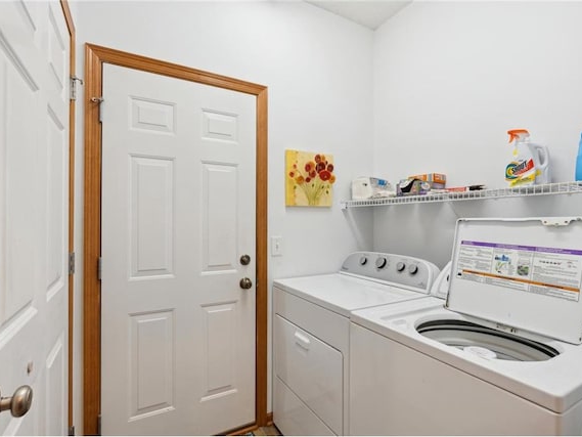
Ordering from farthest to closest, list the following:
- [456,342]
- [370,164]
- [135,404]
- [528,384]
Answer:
1. [370,164]
2. [135,404]
3. [456,342]
4. [528,384]

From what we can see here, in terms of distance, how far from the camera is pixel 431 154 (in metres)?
2.05

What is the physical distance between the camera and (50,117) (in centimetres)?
111

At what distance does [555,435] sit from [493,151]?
1.38 m

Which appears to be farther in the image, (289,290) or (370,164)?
(370,164)

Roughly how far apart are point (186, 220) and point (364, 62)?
178 cm

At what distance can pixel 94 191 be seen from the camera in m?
1.58

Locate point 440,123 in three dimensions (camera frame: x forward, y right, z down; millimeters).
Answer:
(1994, 930, -593)

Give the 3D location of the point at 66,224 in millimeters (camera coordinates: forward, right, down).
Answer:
(1359, -950, 26)

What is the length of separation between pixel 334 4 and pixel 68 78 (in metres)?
1.75

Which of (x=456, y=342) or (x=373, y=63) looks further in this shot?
(x=373, y=63)

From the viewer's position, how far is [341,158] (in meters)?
2.33

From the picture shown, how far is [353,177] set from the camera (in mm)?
2384

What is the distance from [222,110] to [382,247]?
57.6 inches

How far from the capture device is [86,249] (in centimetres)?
156

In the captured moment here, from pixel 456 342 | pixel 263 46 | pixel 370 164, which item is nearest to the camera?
pixel 456 342

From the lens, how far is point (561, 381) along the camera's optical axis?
80 centimetres

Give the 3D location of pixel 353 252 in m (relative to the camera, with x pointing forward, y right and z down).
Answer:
(2.37, 0.46, 0.25)

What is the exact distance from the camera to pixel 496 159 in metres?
1.70

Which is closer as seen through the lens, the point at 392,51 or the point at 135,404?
the point at 135,404

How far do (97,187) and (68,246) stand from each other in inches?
13.1

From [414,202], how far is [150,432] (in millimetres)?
1923

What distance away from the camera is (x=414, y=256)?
2.12m
